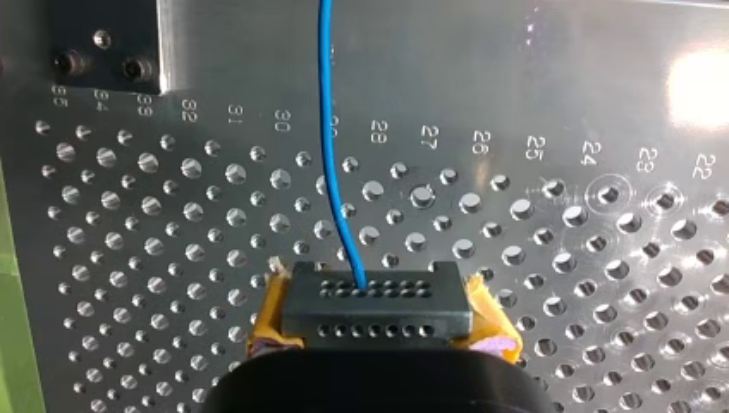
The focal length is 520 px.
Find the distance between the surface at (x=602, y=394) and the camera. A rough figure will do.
roughly 23 cm
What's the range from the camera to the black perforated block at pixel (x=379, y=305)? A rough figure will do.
roughly 10 cm
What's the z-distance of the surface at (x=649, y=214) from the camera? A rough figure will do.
roughly 20 cm
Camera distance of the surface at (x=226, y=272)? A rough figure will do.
roughly 24 cm
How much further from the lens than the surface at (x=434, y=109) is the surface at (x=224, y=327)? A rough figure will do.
roughly 5 cm
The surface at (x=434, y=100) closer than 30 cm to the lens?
yep
